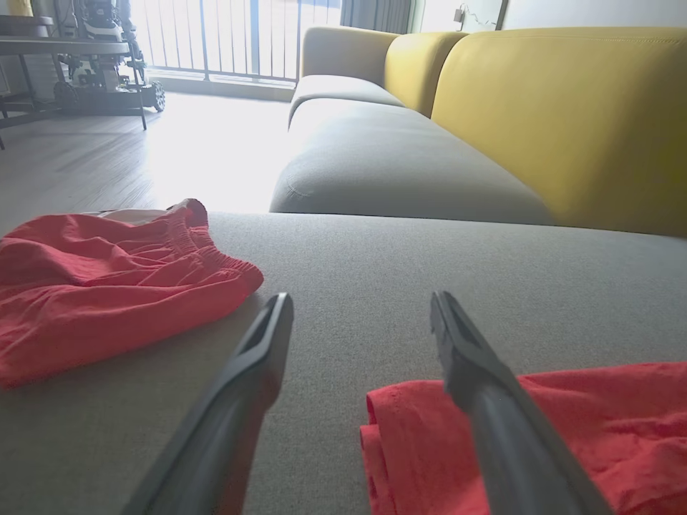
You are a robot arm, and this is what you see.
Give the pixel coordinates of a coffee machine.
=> I don't see a coffee machine.
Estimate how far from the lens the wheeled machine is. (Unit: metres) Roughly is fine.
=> Roughly 2.2 meters from the viewpoint.
